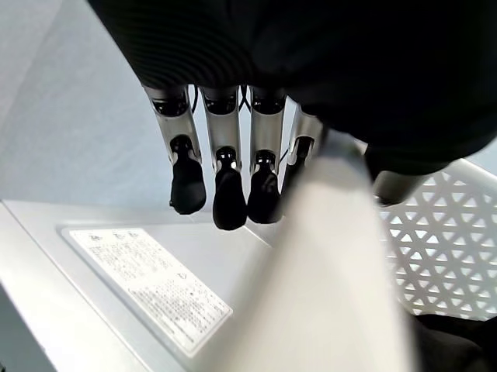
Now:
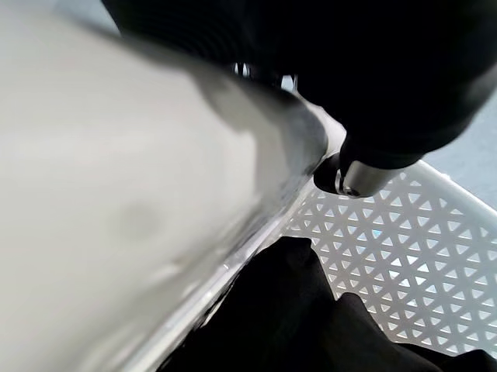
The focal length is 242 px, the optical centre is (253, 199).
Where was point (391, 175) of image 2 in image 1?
on the gripper
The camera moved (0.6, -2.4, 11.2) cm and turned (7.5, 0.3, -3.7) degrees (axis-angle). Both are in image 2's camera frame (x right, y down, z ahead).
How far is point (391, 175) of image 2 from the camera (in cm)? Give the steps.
Match in image 1: it moves with the camera, so can't triangulate
Depth ~ 7.8 cm
